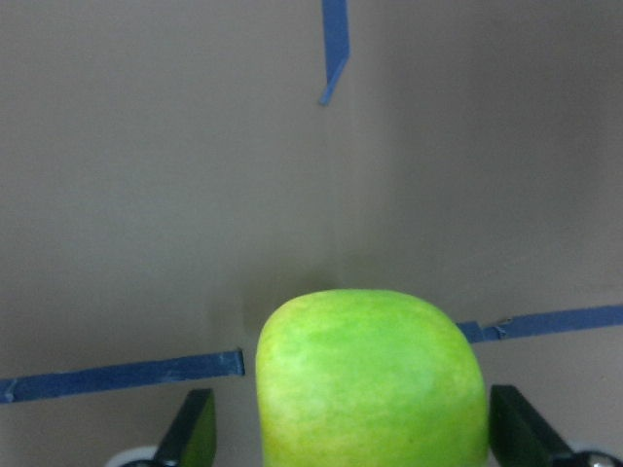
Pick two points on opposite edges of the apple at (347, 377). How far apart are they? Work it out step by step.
Actual size ≈ 7.2 cm
Edge pixels: (256, 377), (482, 377)
Apparent size = 482 − 256 = 226 px
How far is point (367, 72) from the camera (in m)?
0.17
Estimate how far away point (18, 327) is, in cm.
17.6
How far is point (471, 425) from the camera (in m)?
0.14
